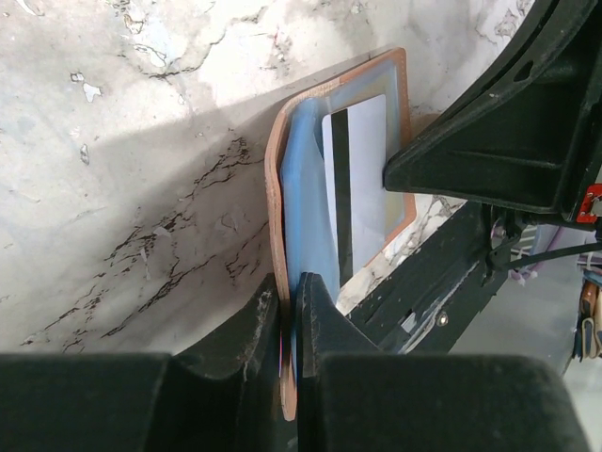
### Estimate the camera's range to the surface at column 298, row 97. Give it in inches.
6.4 inches

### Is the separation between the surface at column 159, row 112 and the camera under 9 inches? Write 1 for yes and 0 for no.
1

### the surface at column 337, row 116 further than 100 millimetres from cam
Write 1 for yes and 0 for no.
1

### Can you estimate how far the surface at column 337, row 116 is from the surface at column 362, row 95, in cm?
2.3 centimetres

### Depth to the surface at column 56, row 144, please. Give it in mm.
117 millimetres

